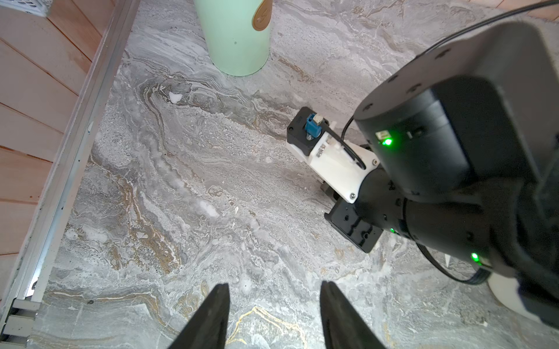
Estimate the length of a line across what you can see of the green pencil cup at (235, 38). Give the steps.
Real size ≈ 9.4 cm
Edges: (205, 38), (269, 38)
Apparent size = 269 - 205 = 64 px
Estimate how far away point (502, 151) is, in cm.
7.5
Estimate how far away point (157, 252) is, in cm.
27.0
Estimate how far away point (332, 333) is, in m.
0.078
